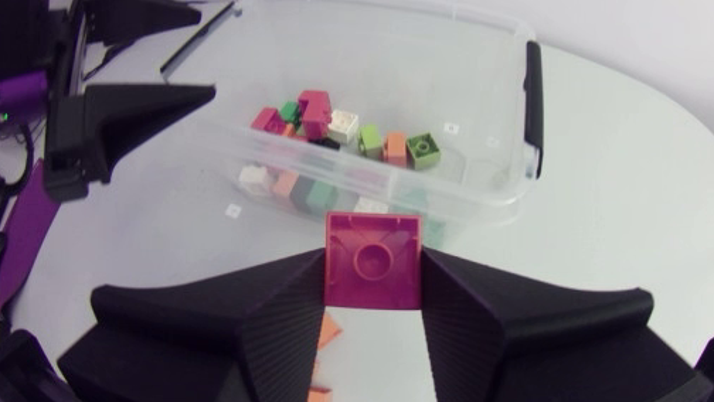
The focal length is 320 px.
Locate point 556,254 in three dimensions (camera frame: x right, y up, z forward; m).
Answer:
(0.209, -0.061, 0.293)

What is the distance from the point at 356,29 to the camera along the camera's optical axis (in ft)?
0.912

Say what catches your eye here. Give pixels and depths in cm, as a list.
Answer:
- magenta brick (373,258): 9.8 cm

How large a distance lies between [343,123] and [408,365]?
10.66 inches

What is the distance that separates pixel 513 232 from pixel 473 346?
0.967ft

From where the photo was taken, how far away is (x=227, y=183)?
1.232ft

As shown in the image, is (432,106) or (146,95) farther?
(432,106)

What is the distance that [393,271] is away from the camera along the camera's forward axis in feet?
0.319

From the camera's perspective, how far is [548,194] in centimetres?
32.6

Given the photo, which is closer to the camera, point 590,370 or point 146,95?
point 590,370

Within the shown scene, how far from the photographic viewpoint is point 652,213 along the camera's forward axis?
0.291m

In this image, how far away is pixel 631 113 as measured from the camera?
367mm

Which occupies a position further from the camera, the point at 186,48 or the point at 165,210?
the point at 165,210

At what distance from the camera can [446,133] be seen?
0.344 metres

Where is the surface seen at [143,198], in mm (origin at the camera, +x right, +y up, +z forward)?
(-298, -4, 380)

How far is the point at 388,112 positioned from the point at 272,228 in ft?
0.600

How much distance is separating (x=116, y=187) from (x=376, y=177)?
44.9 centimetres

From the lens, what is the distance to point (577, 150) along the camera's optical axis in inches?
13.69
